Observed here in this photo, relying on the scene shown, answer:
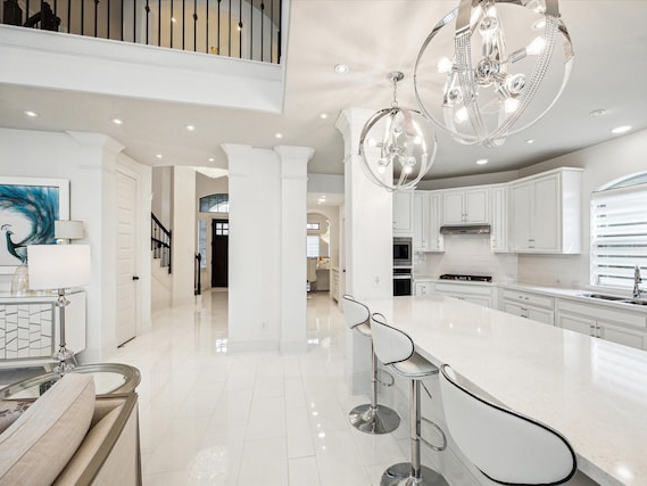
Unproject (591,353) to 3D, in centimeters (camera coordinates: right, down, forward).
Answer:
(131, 54, 137)

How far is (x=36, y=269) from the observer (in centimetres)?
186

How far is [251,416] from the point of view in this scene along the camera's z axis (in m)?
2.47

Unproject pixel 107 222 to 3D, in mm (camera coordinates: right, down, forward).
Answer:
(-2732, -259, 3815)

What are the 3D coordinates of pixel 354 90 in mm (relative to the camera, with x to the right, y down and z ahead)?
(267, -1290, 2460)

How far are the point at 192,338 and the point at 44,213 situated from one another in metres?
2.43

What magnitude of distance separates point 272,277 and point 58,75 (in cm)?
287

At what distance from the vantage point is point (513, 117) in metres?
1.22

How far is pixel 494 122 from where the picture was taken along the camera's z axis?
3078 mm

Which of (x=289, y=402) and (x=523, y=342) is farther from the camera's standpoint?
(x=289, y=402)

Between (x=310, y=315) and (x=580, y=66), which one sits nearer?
(x=580, y=66)

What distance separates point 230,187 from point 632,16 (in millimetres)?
3846

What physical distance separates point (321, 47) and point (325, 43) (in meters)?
0.05

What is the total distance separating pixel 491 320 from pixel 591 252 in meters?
2.74

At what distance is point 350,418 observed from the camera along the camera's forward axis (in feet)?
7.78

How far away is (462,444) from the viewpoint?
34.7 inches

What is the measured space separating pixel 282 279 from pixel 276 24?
3.46 metres

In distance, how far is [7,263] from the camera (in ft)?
11.2

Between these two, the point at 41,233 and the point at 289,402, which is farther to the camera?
the point at 41,233

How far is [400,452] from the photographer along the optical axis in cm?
196

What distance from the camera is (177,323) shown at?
5.43m

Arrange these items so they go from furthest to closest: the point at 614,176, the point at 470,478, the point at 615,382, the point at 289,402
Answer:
the point at 614,176
the point at 289,402
the point at 470,478
the point at 615,382

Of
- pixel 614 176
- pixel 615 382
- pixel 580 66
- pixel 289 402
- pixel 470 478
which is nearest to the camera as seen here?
pixel 615 382
